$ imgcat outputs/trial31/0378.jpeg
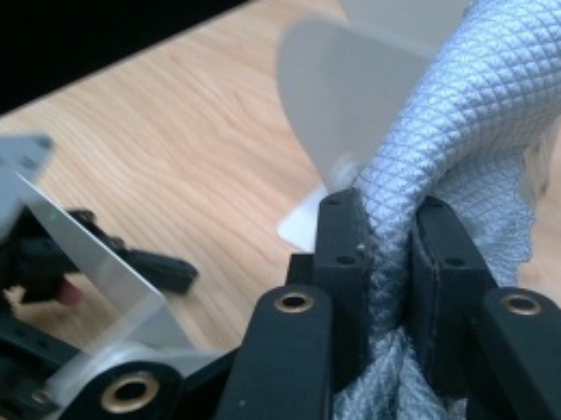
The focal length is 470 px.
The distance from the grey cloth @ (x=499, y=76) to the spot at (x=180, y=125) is 35 centimetres.
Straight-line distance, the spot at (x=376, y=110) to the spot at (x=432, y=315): 11 centimetres.
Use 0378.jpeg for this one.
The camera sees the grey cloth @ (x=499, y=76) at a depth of 9 centimetres.
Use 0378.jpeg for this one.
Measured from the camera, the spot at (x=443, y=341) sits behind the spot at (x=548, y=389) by 3 centimetres.
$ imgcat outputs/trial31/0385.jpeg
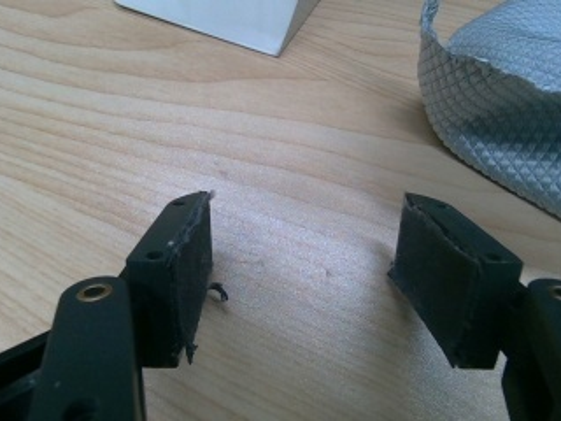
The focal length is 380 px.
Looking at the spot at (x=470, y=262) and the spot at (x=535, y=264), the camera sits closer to the spot at (x=470, y=262).
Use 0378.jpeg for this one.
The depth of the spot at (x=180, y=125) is 42 centimetres.
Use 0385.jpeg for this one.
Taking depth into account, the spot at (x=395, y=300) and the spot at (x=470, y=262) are 4 centimetres apart.
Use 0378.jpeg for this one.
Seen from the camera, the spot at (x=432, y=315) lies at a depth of 8 centimetres.
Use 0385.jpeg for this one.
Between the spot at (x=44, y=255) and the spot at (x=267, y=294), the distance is 7 centimetres.
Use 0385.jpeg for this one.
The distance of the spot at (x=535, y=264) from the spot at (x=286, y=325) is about 7 centimetres.
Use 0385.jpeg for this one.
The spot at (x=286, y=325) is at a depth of 10 centimetres.
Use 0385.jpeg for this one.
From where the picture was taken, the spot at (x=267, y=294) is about 10 centimetres away.
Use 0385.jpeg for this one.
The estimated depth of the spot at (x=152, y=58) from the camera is 15 centimetres.
